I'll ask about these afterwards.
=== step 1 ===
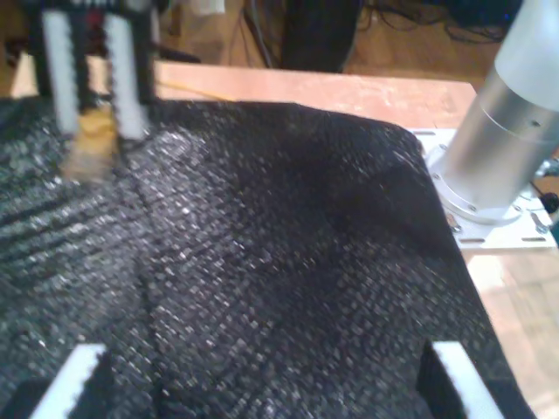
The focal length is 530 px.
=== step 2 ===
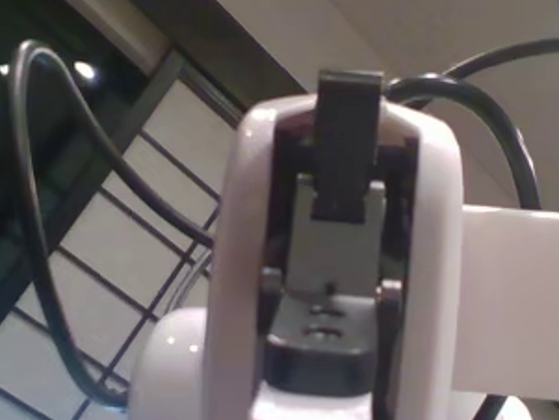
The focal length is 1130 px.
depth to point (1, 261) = 284.3 centimeters
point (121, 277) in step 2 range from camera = 297.4 centimeters
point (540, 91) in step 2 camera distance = 292.3 centimeters
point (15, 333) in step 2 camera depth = 276.6 centimeters
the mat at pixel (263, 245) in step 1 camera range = 45.3 centimeters
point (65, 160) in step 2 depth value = 295.7 centimeters
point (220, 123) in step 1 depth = 52.5 centimeters
